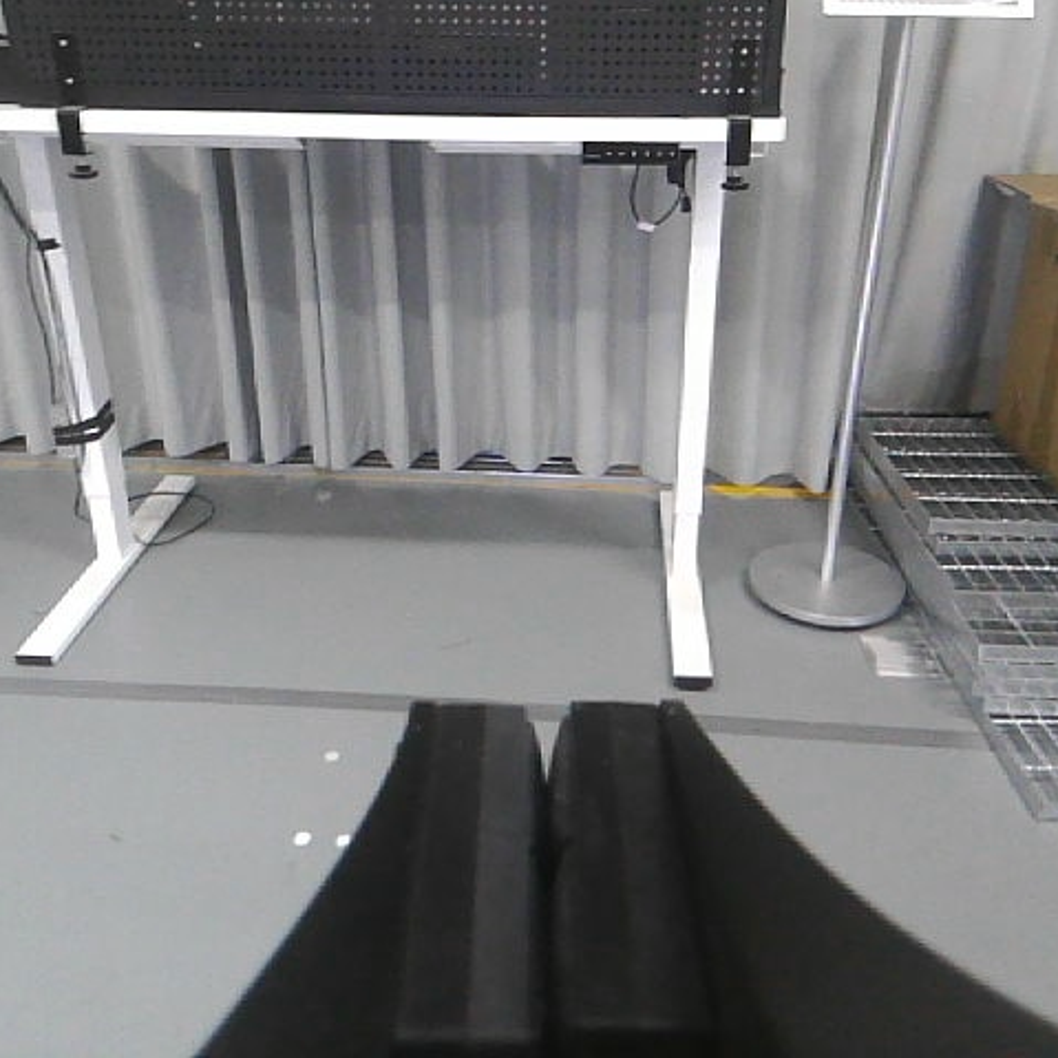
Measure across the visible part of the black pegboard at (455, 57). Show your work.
Physical span ≈ 97.6 cm
Edges: (20, 57), (780, 57)
Span in pixels = 780 - 20 = 760 px
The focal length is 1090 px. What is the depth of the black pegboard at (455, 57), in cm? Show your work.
Distance = focal length · physical span / span in pixels = 1090 · 97.6 / 760 = 140.0 cm
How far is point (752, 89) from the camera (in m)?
1.400
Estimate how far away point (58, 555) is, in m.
2.075
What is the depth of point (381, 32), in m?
1.393
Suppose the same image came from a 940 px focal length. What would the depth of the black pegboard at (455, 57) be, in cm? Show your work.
Distance = focal length · physical span / span in pixels = 940 · 97.6 / 760 = 120.7 cm
